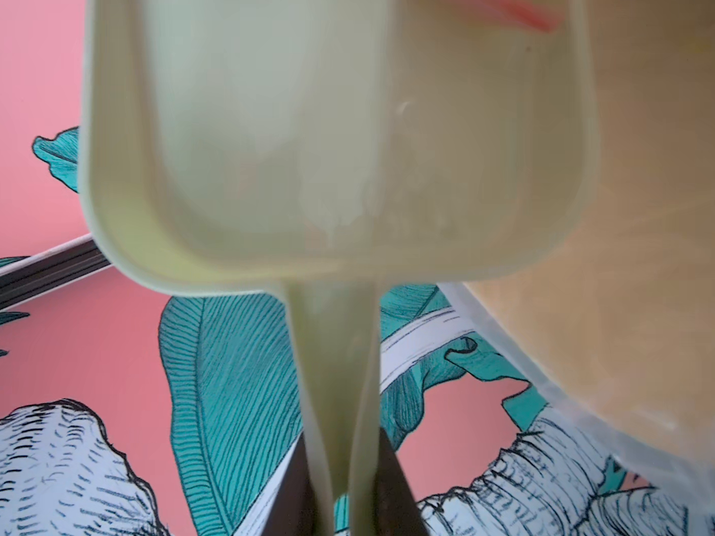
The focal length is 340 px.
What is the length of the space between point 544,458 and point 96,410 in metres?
0.515

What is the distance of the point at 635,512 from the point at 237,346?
461 millimetres

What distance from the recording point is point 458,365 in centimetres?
42.5

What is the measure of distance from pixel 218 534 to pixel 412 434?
0.729 feet

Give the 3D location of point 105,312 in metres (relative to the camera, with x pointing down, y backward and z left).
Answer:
(0.057, -0.459, 0.346)

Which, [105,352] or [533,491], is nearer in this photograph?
[533,491]

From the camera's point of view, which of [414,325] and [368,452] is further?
[414,325]

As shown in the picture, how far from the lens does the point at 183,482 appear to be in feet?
1.235

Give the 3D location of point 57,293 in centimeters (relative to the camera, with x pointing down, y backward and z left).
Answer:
(3.4, -47.4, 42.9)

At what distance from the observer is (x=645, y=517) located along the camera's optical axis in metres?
0.368

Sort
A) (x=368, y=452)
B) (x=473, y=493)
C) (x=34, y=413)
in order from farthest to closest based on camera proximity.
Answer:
(x=34, y=413) > (x=473, y=493) > (x=368, y=452)

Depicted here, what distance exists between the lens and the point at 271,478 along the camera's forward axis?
0.378 m

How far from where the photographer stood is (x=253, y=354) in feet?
1.414

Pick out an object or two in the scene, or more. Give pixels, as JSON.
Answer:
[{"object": "paper scraps", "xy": [525, 9]}, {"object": "pale green dustpan", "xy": [288, 114]}]

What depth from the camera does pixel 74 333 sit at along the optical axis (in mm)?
448

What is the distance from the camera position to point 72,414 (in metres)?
0.406

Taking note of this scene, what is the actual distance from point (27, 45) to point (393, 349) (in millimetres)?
464

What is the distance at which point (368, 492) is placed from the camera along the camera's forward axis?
7.3cm
